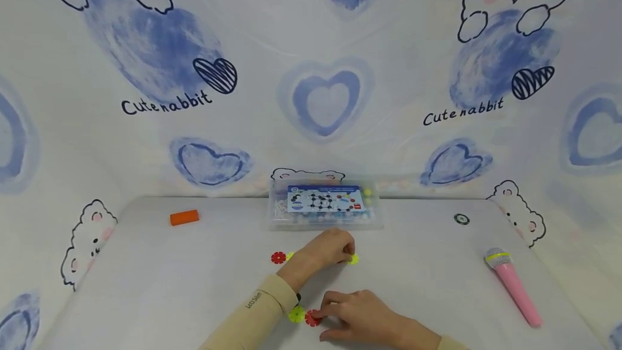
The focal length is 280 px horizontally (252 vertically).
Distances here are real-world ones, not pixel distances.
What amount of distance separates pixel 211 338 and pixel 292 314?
0.18 meters

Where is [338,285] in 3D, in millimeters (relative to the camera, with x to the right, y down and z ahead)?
(58, 256, 562)

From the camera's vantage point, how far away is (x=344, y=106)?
551 millimetres

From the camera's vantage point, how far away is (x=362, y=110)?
572mm

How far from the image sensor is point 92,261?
58.5 cm

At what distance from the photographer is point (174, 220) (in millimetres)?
669

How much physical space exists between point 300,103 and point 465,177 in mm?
548

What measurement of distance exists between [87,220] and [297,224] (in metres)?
0.43

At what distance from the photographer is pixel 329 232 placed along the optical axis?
21.79 inches

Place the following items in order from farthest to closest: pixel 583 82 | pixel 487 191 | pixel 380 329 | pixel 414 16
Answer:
pixel 487 191 > pixel 583 82 > pixel 414 16 > pixel 380 329

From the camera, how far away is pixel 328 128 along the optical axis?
568 mm

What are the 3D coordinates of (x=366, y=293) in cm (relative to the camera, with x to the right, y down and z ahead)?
(10.0, 23.3, 47.6)

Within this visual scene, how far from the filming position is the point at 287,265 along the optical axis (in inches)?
18.84

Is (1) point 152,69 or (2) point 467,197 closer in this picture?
(1) point 152,69

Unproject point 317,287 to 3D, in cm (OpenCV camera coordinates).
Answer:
(1.4, 25.2, 54.8)

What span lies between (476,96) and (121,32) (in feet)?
2.15

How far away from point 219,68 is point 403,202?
1.858 ft

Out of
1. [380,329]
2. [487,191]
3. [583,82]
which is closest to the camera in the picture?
[380,329]

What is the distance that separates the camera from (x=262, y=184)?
0.74 meters

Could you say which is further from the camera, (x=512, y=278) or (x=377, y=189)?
(x=377, y=189)

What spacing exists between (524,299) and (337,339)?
39.2cm

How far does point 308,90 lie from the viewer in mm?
499

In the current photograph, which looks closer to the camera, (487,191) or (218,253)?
(218,253)
